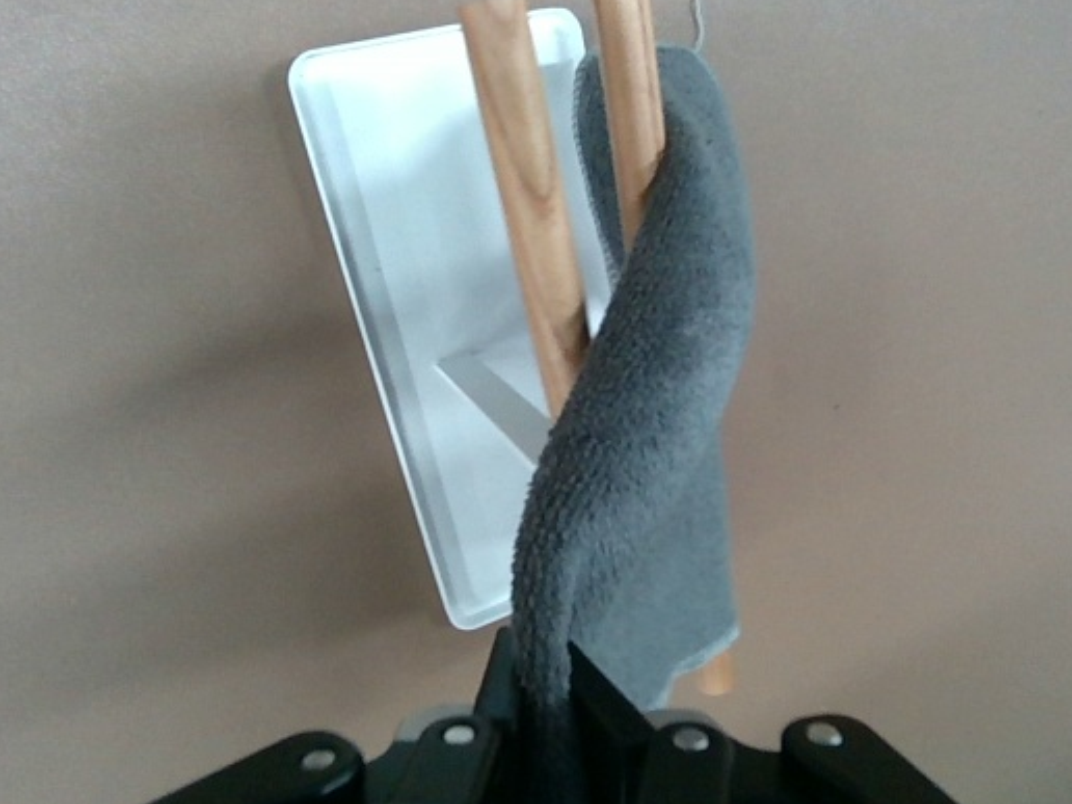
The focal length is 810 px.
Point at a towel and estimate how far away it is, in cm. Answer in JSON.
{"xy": [620, 572], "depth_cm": 15.2}
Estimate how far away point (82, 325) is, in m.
0.26
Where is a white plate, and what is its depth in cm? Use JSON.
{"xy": [389, 111], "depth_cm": 27.6}
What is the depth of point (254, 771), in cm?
10.8
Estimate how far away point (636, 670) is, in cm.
17.3
